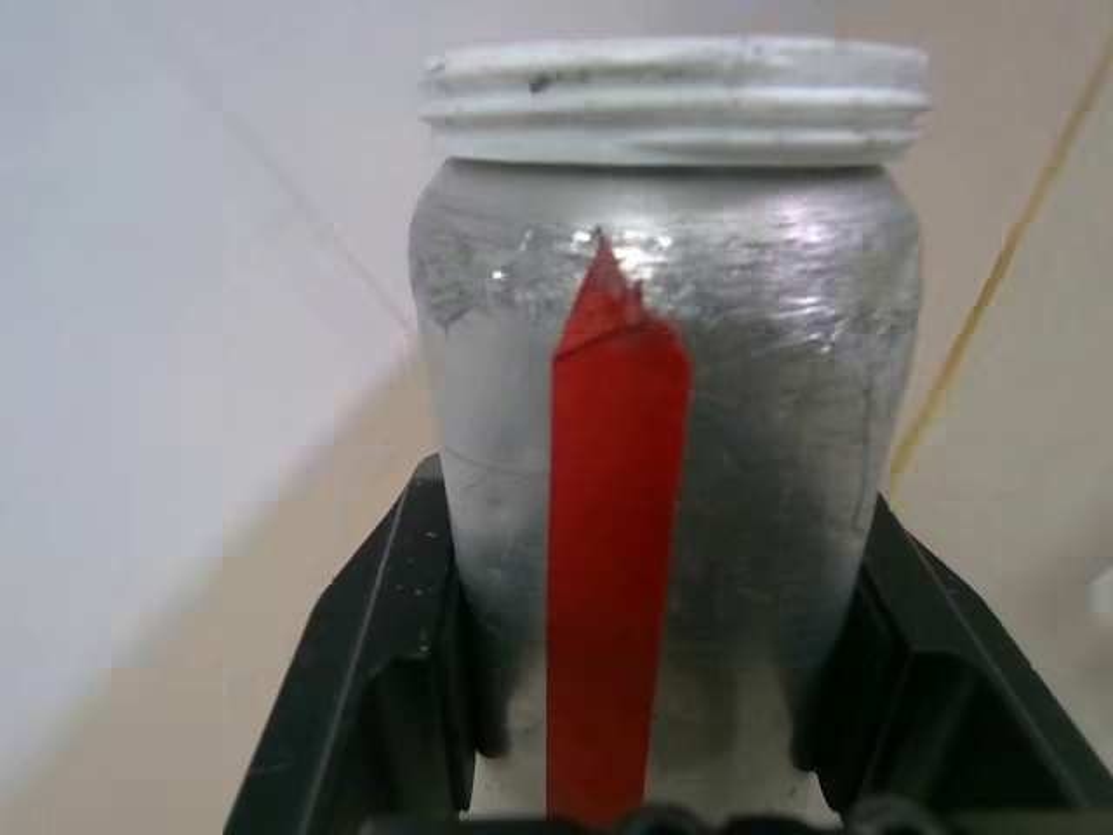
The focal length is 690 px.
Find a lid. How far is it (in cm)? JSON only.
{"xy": [569, 113], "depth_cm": 5.3}
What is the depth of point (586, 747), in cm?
6.3
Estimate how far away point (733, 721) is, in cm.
6.4
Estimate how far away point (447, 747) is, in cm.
6.4
